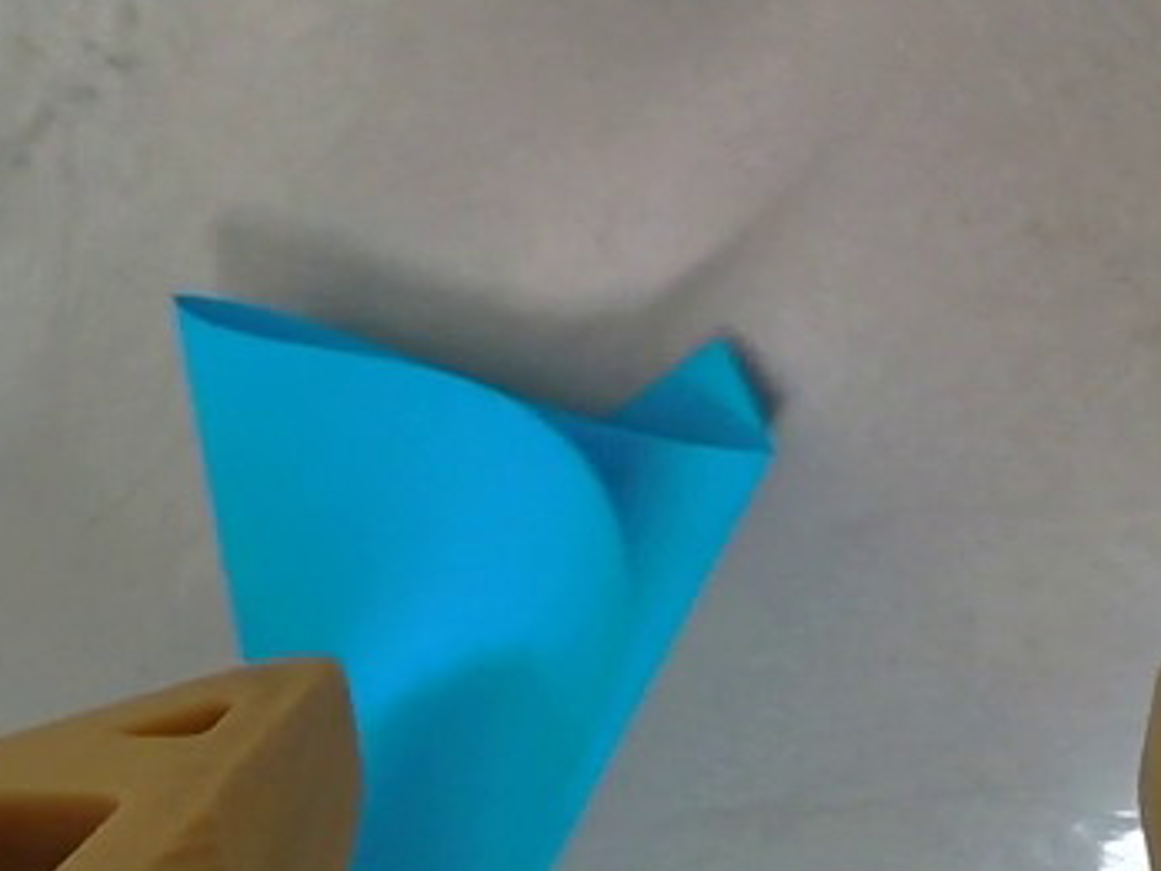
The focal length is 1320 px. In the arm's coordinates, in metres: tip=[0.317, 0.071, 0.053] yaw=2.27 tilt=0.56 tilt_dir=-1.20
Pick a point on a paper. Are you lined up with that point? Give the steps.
Paper: at (495, 552)
Where the gripper would land: (975, 481)
Error right in the image ≈ -0.058 m
Error up in the image ≈ -0.022 m
Image right, in the arm's axes = (cos(yaw), sin(yaw)) = (cos(2.27), sin(2.27)) = (-0.644, 0.765)
Image up, in the arm's axes = (-sin(yaw), cos(yaw)) = (-0.765, -0.644)
Move = error right × image right + error up × image up = -0.058 × (-0.644, 0.765) + (-0.022) × (-0.765, -0.644) = (0.054, -0.030) m
New position = tip + move = (0.317, 0.071) + (0.054, -0.030) = (0.371, 0.041) m
Length of the move = √(0.054² + (-0.030)²) = 0.062 m
Lined up (within 0.02 m)? 0.062 ≥ 0.02, so no
